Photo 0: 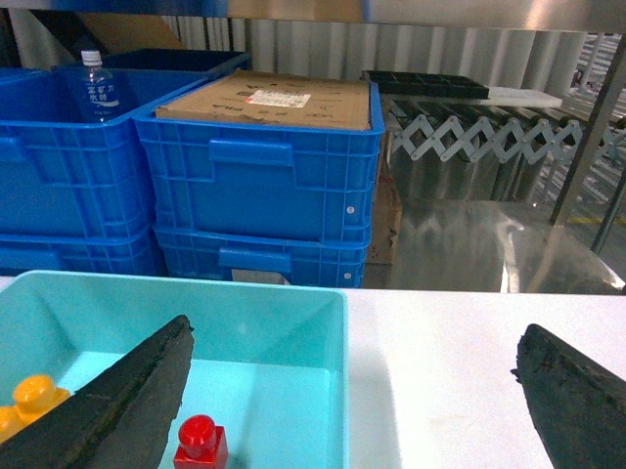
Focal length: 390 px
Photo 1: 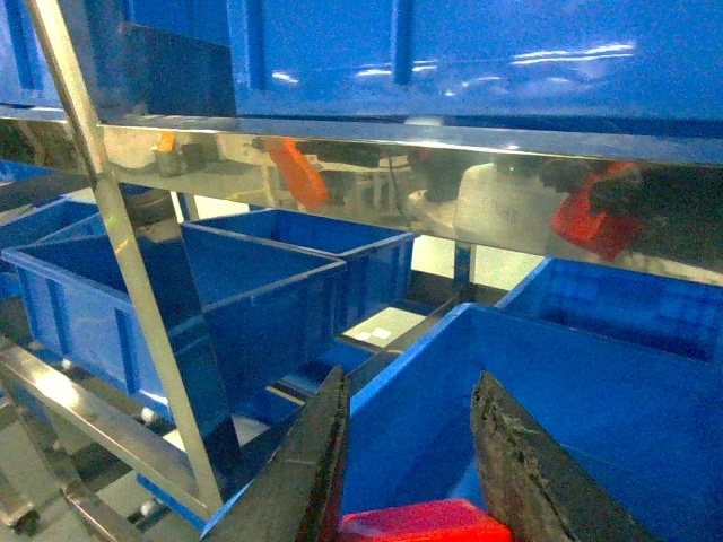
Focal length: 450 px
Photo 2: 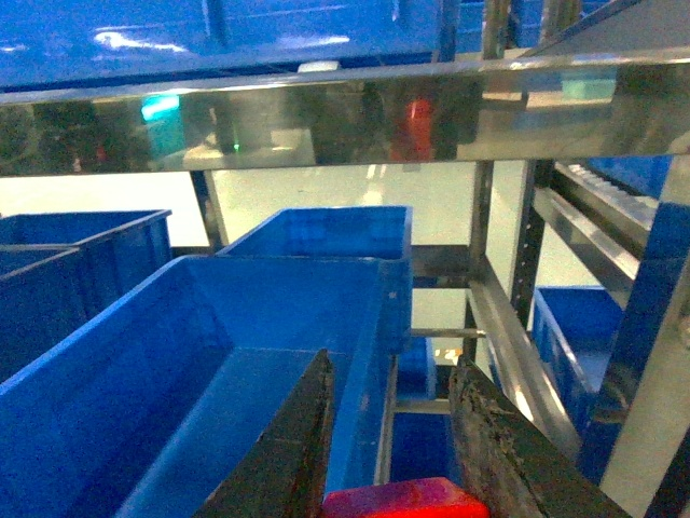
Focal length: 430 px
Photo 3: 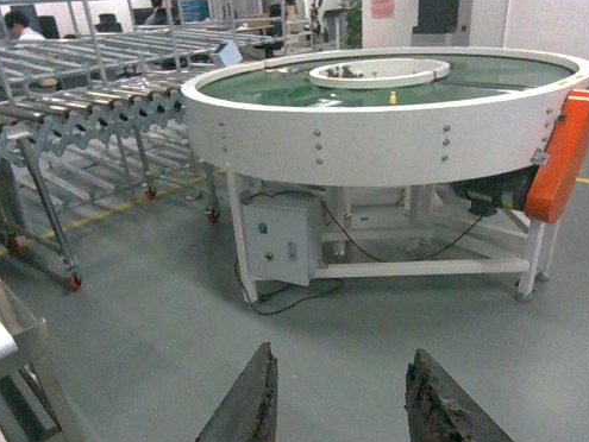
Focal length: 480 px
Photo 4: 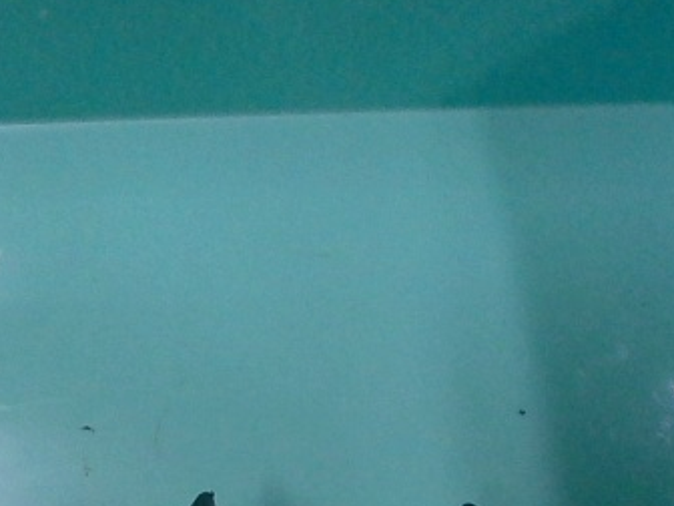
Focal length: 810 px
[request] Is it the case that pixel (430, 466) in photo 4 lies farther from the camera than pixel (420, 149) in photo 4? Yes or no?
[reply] no
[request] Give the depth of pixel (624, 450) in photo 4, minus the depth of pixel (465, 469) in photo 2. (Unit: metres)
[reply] 0.035 metres
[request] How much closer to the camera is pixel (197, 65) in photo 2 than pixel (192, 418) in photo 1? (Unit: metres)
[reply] 0.168 metres
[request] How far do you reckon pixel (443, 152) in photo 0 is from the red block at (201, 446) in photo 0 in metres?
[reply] 1.255 metres
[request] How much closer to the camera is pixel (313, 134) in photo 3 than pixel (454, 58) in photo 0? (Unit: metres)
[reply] 0.295 metres
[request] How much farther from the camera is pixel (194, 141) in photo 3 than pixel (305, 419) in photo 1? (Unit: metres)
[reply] 1.785 metres
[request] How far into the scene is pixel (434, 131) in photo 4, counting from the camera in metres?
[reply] 0.145 metres
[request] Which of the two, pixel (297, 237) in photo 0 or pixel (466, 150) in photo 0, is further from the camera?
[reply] pixel (466, 150) in photo 0
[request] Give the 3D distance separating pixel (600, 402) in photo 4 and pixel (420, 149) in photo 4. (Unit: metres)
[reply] 0.051 metres
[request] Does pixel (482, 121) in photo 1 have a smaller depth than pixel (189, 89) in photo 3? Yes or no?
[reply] yes
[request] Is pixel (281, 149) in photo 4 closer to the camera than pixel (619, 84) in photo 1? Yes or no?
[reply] yes
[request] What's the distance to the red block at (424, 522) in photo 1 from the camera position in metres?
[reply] 0.074 metres
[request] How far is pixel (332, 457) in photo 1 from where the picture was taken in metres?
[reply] 0.081 metres
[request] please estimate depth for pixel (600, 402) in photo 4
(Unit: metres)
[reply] 0.127 metres
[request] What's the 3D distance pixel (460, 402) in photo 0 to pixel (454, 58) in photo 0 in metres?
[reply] 1.758 metres
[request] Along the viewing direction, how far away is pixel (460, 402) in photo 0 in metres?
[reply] 0.397 metres
